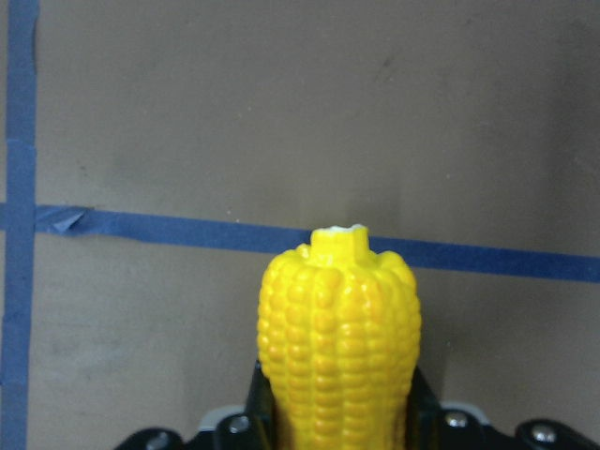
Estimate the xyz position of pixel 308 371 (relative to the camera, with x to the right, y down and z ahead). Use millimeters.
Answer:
(2, 39, 116)

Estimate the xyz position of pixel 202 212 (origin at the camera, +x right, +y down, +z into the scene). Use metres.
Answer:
(-0.035, -0.005, 0.154)

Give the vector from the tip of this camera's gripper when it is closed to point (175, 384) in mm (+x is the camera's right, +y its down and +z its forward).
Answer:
(-59, 1, 1)

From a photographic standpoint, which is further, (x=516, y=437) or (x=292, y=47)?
(x=292, y=47)

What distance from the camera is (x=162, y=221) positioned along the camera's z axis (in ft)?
0.505

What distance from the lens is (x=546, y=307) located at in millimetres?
163

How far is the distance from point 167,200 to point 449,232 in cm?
10.2

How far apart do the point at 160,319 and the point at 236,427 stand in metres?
0.061

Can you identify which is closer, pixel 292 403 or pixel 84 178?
pixel 292 403

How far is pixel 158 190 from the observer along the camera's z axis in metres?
0.153

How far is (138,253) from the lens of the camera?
155mm

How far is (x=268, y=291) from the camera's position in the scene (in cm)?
12.6

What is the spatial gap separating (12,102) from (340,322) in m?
0.132

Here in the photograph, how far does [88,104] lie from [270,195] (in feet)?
0.227

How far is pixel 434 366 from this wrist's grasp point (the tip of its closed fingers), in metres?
0.039

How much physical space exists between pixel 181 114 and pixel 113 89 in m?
0.024

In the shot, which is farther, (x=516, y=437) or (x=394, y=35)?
(x=394, y=35)

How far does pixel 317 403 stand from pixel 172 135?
9.9cm

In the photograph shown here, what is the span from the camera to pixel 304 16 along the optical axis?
148 mm

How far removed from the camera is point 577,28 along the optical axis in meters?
0.151

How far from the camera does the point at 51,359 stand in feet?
0.518

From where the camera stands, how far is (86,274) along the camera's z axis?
15.5 centimetres

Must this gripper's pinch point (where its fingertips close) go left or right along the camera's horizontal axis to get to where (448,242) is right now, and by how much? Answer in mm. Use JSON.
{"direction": "right", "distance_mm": 42}

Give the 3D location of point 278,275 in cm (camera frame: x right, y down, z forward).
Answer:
(-0.6, 1.4, 12.5)
